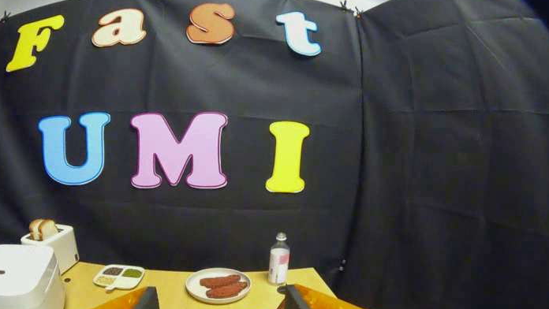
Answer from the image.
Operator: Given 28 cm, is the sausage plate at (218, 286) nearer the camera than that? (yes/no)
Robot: no
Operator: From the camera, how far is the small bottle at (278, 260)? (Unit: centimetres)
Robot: 72.8 cm
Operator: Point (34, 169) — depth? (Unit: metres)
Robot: 0.672 m
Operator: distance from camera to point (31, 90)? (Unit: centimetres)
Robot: 63.3 cm
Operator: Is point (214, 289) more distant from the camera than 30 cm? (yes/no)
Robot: yes
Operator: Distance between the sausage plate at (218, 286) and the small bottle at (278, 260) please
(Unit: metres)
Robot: 0.211 m
